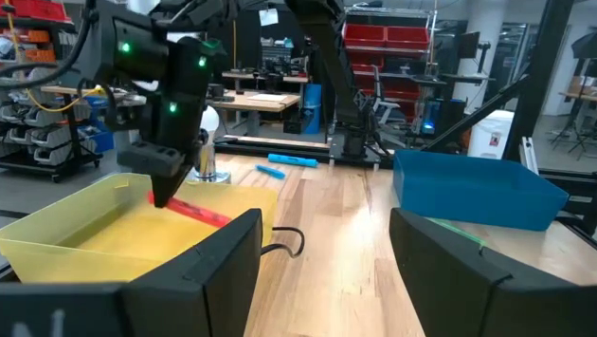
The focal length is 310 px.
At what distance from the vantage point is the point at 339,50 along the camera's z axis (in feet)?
1.937

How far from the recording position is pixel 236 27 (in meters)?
4.723

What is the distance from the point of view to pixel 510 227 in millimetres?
508

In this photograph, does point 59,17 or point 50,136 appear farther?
point 50,136

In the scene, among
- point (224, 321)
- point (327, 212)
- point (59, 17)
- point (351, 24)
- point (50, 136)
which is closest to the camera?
point (224, 321)

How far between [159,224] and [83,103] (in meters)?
3.079

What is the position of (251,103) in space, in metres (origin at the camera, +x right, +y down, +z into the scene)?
(-0.305, -0.419, 2.004)

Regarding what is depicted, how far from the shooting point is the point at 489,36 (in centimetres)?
416.1

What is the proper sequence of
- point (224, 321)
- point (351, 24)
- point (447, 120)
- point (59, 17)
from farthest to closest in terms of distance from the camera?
point (351, 24) → point (447, 120) → point (59, 17) → point (224, 321)

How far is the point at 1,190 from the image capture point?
8.009 feet

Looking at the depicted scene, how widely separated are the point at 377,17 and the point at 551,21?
4.260 m

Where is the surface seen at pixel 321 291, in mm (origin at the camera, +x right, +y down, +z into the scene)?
(26, 140, 347)

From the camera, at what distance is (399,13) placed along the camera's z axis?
429.6cm

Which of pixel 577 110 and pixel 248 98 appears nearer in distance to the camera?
pixel 248 98

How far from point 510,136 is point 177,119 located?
0.719 meters

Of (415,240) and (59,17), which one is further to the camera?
(59,17)

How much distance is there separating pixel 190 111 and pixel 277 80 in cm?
222.7

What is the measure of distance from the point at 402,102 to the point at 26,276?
14.366 feet

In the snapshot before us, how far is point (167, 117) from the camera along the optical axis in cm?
34.4

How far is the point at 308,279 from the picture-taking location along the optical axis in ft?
1.197

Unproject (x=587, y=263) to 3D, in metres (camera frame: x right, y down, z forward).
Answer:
(0.410, 0.134, 0.426)

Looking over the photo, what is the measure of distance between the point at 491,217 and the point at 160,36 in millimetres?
549

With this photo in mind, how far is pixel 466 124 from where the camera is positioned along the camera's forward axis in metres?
0.691
